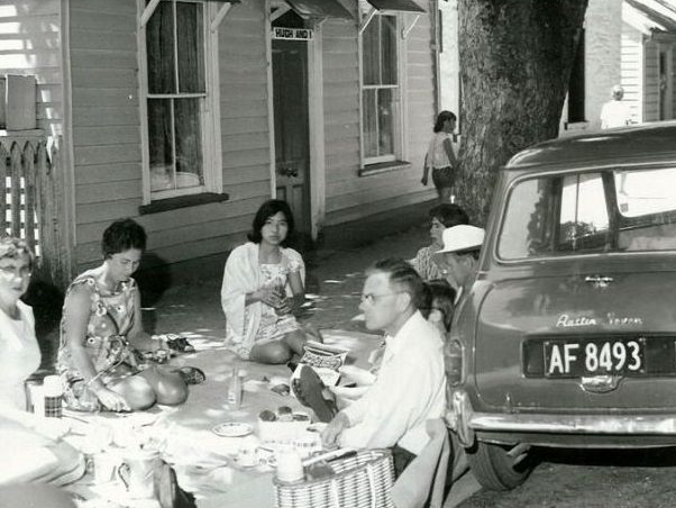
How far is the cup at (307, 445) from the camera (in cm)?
628.5
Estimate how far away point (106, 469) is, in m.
5.99
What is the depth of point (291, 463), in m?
4.95
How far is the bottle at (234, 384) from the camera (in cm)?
768.8
